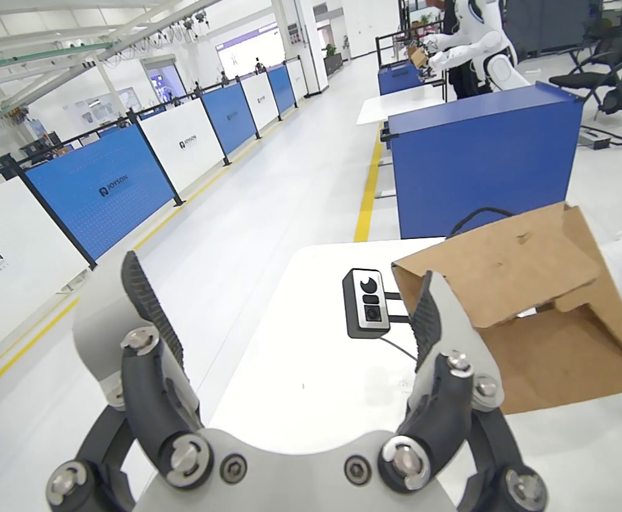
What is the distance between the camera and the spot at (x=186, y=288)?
About 83.7 in.
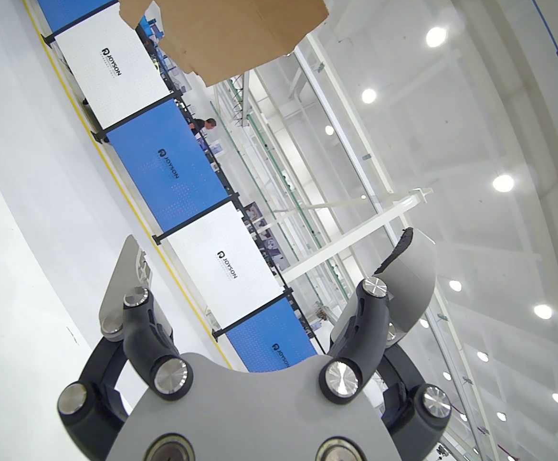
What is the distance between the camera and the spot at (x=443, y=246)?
About 162.6 in.
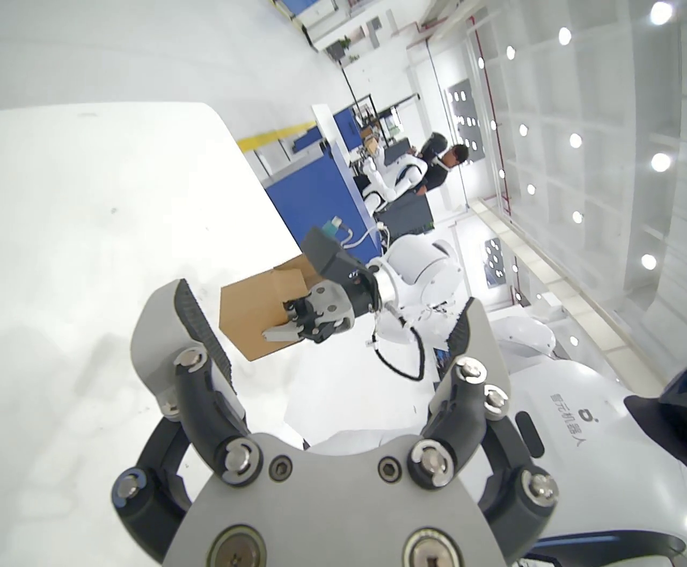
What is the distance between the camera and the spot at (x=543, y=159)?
About 173.2 in.
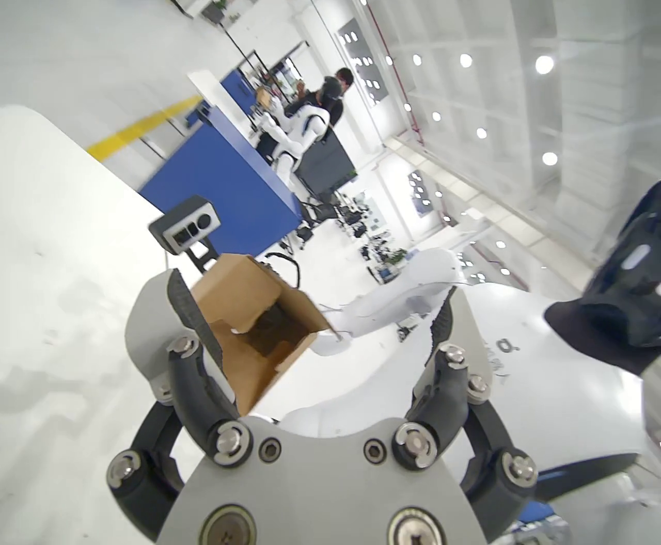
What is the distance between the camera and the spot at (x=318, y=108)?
About 86.5 in.
